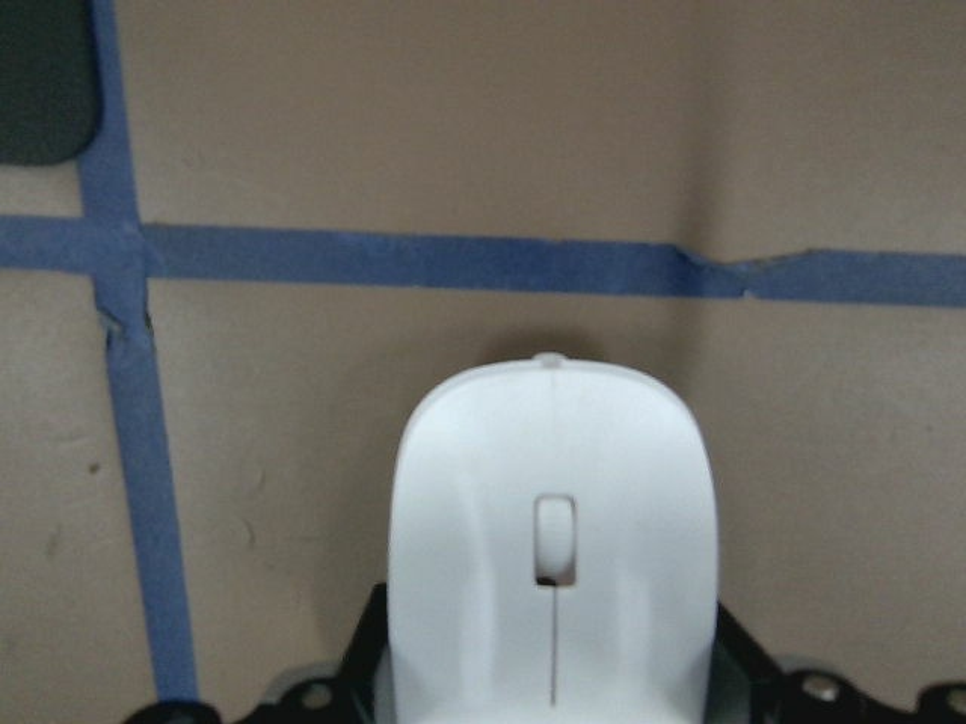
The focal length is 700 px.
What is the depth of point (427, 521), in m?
0.12
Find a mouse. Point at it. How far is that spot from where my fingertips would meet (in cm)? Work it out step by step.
Where the fingertips would meet: pixel (537, 614), depth ~ 16.0 cm
Mouse: pixel (551, 579), depth ~ 12.5 cm
Forward = object depth - fingertip depth = 12.5 - 16.0 = -3.5 cm
Right of the fingertips ~ 0.0 cm
Down from the fingertips ~ -1.9 cm
Distance = sqrt(forward**2 + right**2 + down**2) = sqrt((-3.5)**2 + 0.0**2 + (-1.9)**2) = 4.0 cm
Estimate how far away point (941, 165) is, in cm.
12.4
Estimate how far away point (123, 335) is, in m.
0.14
